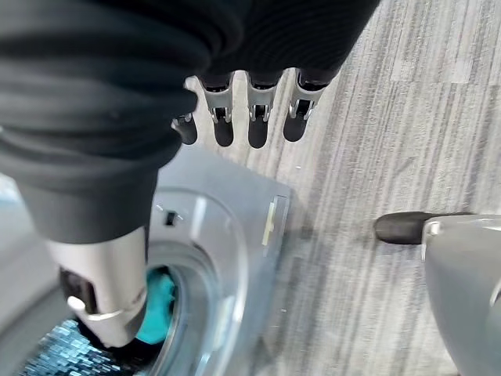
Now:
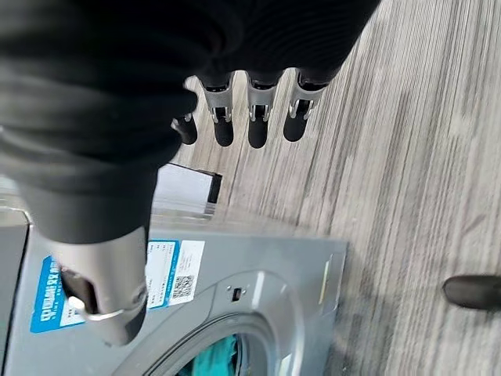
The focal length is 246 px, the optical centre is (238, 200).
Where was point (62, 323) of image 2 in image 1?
out of view
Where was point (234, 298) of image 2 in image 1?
[168, 223]
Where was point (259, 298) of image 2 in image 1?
[199, 228]
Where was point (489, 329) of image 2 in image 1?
[411, 261]
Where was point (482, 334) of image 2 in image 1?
[405, 266]
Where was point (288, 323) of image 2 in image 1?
[231, 260]
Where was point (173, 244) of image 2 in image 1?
hidden
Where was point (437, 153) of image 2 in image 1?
[378, 98]
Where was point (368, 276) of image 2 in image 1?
[309, 220]
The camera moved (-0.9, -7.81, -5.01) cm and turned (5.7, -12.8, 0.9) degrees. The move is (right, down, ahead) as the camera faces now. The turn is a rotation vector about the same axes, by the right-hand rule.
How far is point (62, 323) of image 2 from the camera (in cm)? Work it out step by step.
Match in image 1: out of view, so can't triangulate
Estimated depth ≈ 18.9 cm
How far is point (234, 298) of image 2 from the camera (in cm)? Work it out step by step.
Match in image 1: (168, 223)
Lens distortion: small
Without the rotation = (168, 223) rotated by (-5.7, 12.8, -0.9) degrees = (225, 247)
Shift in y = 247 − 298 = -51 px
Pixels from centre = 247 − 200 = 47 px
Depth = (focal length × move down − pixels from centre × move ahead) / shift = (246 × (-7.81) − 47 × (-5.01)) / (-51) = (-1921.26 − (-235.47)) / (-51) = -1685.79 / (-51) = 33.1 cm
